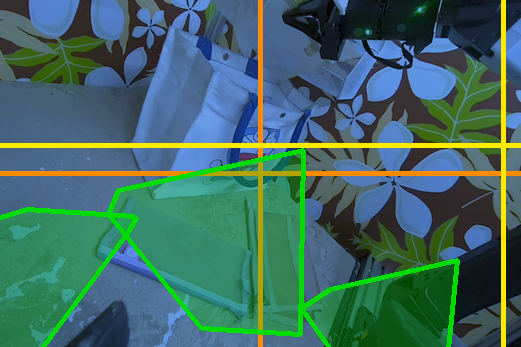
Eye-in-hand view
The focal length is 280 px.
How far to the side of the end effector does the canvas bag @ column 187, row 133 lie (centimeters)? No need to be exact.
Left: 11 cm
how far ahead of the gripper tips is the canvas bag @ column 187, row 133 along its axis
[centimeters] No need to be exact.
35 cm
